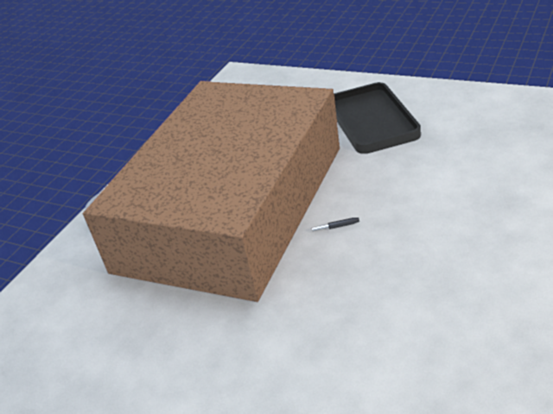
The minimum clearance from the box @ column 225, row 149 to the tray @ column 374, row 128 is 15 millimeters.
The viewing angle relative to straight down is 52°.
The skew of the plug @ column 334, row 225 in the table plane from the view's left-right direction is 9°.
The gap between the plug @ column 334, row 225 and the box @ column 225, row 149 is 16 millimeters.
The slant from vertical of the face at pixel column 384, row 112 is 90°.
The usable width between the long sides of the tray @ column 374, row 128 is 74 millimeters.
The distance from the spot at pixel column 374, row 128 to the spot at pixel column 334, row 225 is 185 millimeters.
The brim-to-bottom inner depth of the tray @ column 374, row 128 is 9 millimeters.
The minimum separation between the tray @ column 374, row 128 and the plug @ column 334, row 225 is 120 millimeters.
